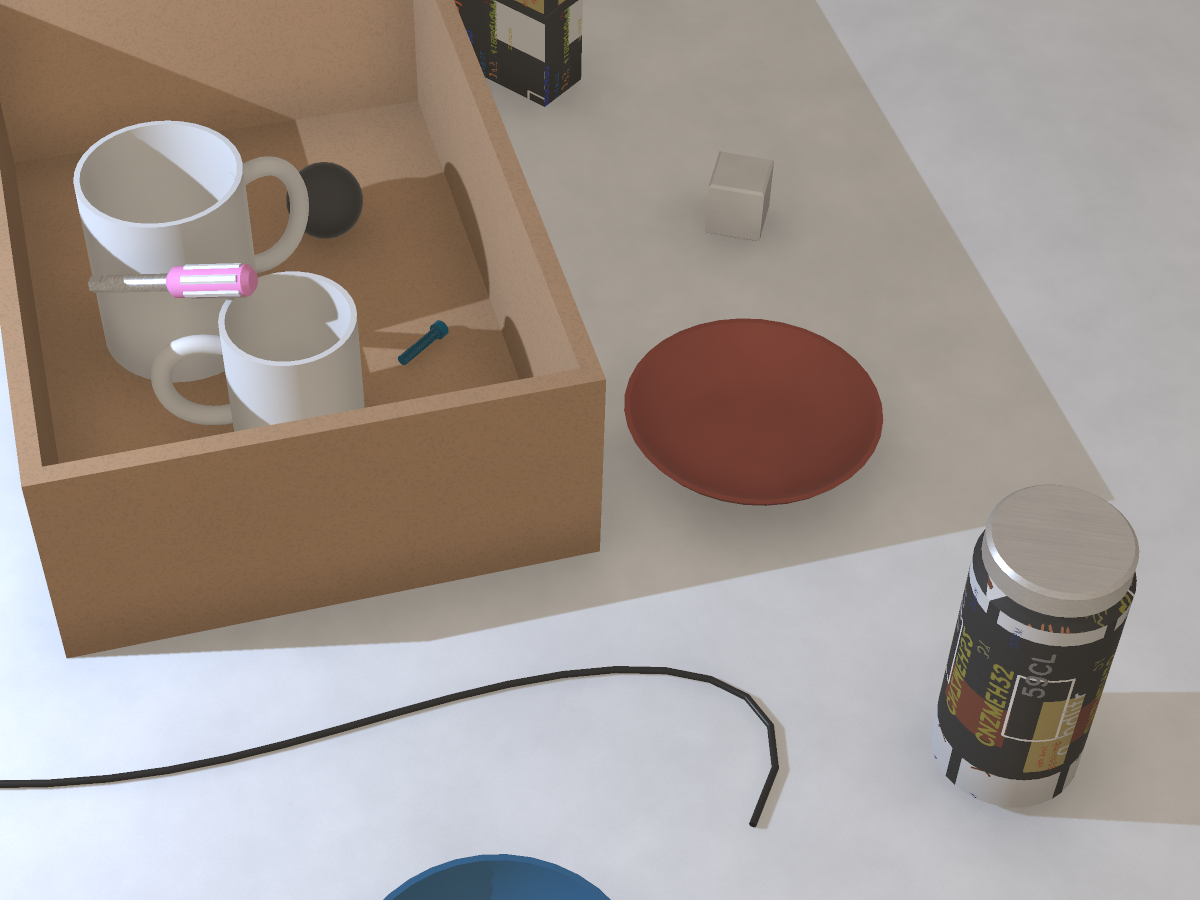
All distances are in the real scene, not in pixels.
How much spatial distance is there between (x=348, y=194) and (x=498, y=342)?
122 mm

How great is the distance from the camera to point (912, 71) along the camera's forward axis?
131.4 centimetres

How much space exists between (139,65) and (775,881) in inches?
23.82

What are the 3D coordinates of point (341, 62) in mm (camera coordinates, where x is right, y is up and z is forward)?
(-152, 229, 1242)

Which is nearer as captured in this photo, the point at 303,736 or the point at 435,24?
the point at 303,736

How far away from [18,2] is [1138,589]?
2.208ft

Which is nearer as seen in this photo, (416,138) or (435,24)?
(435,24)

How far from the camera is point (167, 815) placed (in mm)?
929

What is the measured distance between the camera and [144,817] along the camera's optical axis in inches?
36.55

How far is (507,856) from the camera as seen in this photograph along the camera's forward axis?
2.905ft

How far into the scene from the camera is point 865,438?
1.07m

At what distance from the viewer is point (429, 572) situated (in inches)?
39.97

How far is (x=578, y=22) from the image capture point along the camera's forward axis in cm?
126.5

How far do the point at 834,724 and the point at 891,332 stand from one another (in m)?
0.27

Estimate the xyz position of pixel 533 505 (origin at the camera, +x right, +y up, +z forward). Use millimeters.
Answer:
(-32, -26, 1001)

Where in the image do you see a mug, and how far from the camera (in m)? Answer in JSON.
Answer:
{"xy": [278, 334], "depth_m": 1.069}

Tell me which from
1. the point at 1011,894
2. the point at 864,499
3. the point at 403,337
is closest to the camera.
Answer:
the point at 1011,894

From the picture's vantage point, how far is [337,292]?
3.405 ft

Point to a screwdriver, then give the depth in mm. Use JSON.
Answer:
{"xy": [185, 281], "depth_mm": 1024}
